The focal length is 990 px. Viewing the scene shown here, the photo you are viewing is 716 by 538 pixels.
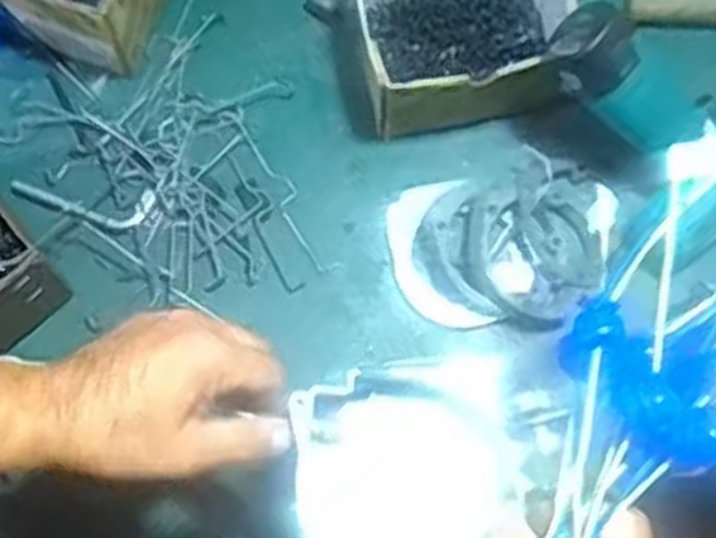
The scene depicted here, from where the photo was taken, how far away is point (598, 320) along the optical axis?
47.5 cm

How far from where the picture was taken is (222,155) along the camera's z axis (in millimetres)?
767

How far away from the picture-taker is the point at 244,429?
510 mm

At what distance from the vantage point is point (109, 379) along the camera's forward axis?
48.0 centimetres

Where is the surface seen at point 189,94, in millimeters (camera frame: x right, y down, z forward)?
(-132, -136, 776)

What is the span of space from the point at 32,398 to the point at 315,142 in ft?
1.23

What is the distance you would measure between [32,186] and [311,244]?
0.23 m

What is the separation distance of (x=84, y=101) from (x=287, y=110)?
0.530 ft

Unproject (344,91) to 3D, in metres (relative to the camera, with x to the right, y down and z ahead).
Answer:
(-0.011, -0.139, 0.790)

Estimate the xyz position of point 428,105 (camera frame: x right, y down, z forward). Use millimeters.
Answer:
(53, -125, 769)

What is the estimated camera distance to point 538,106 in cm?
76.4

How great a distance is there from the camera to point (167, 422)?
0.48 m

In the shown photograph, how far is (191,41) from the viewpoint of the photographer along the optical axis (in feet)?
2.61

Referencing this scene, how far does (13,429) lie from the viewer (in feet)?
1.47

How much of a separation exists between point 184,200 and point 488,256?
23.4 cm

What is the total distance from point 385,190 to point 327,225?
0.05 m

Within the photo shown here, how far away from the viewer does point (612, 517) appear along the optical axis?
0.46 metres

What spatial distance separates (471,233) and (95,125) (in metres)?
0.30
